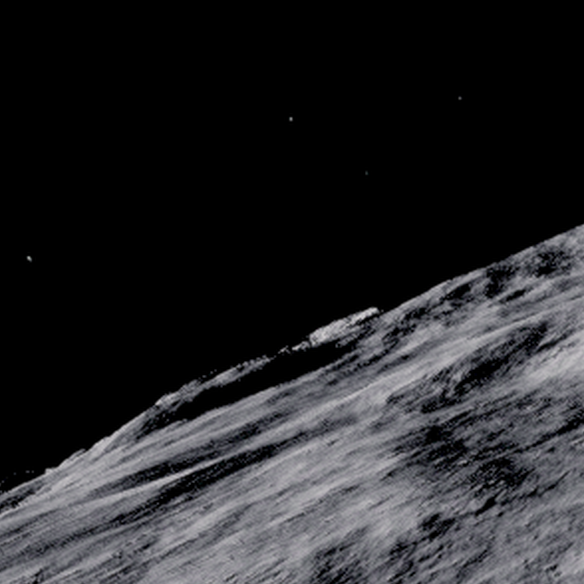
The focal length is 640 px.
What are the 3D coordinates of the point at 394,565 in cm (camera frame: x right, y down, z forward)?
(245, 693, 1583)

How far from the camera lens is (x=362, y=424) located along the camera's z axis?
45667 mm

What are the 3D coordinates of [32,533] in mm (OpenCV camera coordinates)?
(-19840, 18665, 44605)

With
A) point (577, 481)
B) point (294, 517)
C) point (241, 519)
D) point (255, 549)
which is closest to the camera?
point (577, 481)

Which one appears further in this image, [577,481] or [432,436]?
[432,436]

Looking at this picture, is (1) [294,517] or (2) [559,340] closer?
(1) [294,517]

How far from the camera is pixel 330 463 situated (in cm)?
3233

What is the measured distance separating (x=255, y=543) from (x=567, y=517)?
1096 cm

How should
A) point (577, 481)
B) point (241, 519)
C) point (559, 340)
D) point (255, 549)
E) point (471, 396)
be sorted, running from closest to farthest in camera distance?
point (577, 481)
point (255, 549)
point (241, 519)
point (471, 396)
point (559, 340)

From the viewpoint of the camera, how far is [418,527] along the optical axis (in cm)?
1814

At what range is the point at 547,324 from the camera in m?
54.5

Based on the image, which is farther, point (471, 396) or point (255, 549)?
point (471, 396)

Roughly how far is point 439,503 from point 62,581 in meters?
18.4

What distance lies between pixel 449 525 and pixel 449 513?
1044 mm

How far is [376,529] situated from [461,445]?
855 cm

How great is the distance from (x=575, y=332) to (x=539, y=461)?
28.5m

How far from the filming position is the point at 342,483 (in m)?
26.9

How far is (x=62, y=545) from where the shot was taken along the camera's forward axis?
36.9 metres

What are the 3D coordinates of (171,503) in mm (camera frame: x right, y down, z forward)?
(-7956, 14025, 39539)

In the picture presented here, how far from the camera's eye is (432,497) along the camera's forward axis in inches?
812

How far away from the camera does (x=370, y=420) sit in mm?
46160

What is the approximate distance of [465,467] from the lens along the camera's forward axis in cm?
2309

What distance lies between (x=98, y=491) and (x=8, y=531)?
19.1m
